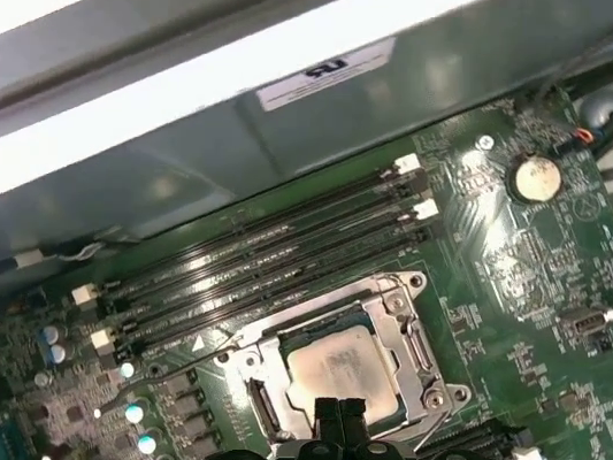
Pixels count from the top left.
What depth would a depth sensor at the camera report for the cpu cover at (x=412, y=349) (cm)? Roughly 19.9 centimetres.
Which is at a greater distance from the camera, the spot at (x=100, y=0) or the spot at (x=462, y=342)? The spot at (x=462, y=342).
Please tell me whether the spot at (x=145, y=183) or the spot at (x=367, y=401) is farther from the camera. The spot at (x=367, y=401).
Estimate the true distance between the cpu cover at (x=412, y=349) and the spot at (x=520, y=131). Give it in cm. Roughly 10.9 centimetres.
